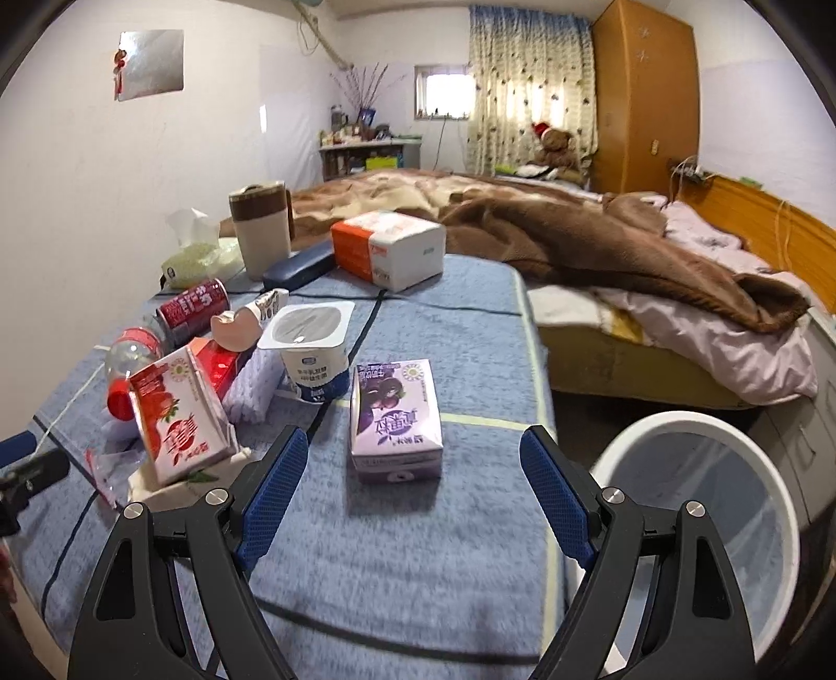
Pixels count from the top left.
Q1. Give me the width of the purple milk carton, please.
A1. About 50 millimeters across.

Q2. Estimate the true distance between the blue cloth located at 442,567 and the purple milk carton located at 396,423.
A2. About 84 millimeters.

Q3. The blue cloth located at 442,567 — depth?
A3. I'd say 138 millimeters.

